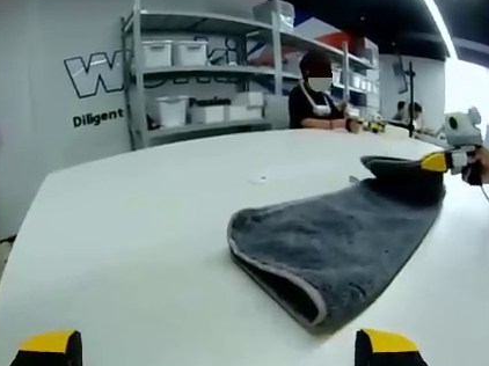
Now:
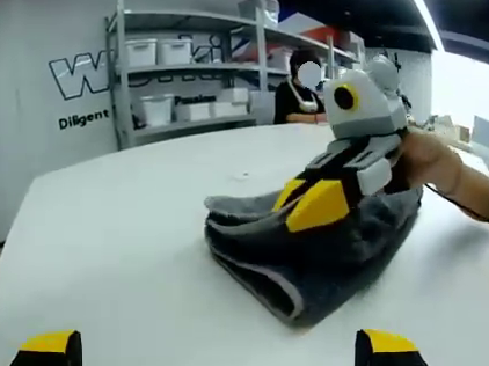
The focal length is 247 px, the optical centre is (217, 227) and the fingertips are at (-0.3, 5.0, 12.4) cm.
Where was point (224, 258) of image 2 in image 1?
[246, 263]
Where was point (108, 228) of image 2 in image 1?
[123, 227]
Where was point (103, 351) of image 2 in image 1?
[108, 349]
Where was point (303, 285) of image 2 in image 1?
[325, 290]
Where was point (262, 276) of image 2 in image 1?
[285, 281]
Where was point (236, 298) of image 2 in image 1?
[256, 303]
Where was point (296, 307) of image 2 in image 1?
[319, 313]
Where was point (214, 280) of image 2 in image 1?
[234, 285]
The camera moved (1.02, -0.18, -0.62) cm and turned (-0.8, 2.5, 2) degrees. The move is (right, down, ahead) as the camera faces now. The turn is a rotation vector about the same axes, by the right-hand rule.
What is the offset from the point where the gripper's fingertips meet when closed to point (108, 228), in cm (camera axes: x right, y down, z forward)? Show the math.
Same point in image 1: (123, 227)
Lens distortion: small
With the camera's turn undone = (123, 227) rotated by (0.8, -2.5, -2) degrees = (110, 227)
Shift in x = 110 - 108 = 2 px, too small to triangulate
Depth by eye ≈ 33.3 cm
Right of the camera ≈ -15.8 cm
Down from the camera ≈ 0.2 cm
From the fingertips = (right, down, depth) - fingertips = (-15.8, 0.2, 33.3) - (-0.3, 5.0, 12.4) = (-15.5, -4.8, 20.9) cm
Between the fingers? no
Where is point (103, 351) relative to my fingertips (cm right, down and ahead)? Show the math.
Same point in image 1: (108, 349)
Lens distortion: too large to triangulate
Depth by eye ≈ 16.0 cm
Right of the camera ≈ -8.9 cm
Down from the camera ≈ 9.7 cm
From the fingertips = (right, down, depth) - fingertips = (-8.9, 9.7, 16.0) - (-0.3, 5.0, 12.4) = (-8.6, 4.7, 3.6) cm
Between the fingers? no
